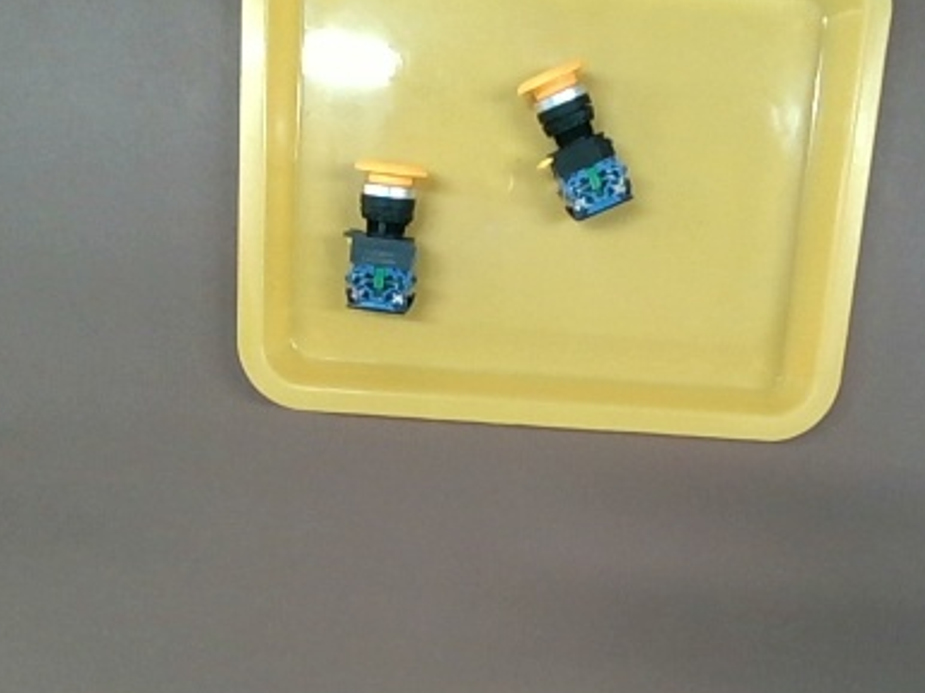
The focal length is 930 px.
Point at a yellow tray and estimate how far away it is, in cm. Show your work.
Location: (686, 315)
Opposite edges: (239, 147), (863, 190)
Apparent size = √((863 - 239)² + (190 - 147)²) = 625 px
Actual size ≈ 33.6 cm
Depth = focal length × actual size / apparent size = 930 × 33.6 / 625 = 50.0 cm
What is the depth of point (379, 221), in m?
0.496
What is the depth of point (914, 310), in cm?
53.2
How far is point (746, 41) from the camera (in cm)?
50.3
